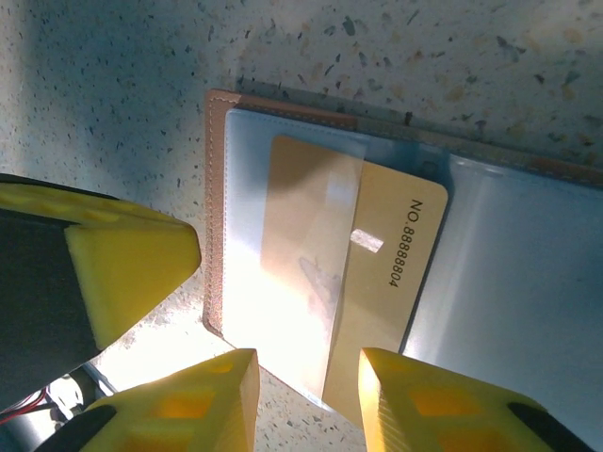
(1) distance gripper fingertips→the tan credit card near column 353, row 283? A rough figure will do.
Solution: 3 cm from the fingertips.
